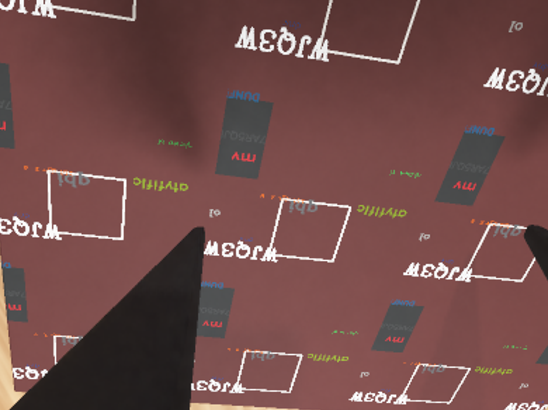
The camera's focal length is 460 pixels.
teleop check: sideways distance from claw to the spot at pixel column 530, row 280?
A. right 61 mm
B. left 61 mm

A.

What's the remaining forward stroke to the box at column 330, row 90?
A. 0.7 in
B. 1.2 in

A.

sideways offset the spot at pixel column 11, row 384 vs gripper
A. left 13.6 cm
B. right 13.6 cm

A.

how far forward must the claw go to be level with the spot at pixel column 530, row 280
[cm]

1.9 cm

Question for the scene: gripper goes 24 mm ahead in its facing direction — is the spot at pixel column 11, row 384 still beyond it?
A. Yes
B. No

A.

